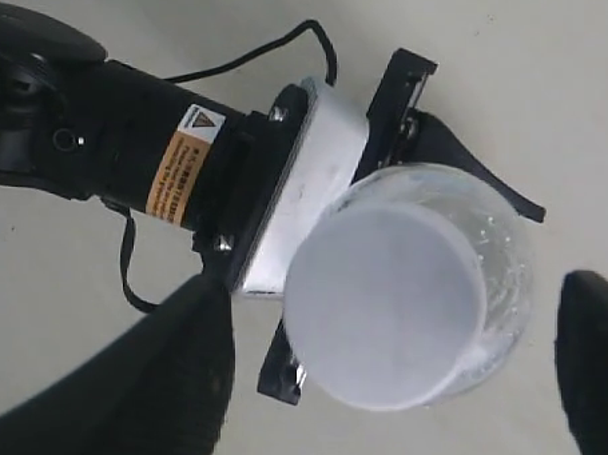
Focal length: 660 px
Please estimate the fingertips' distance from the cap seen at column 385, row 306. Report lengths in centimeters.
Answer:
0.7 centimeters.
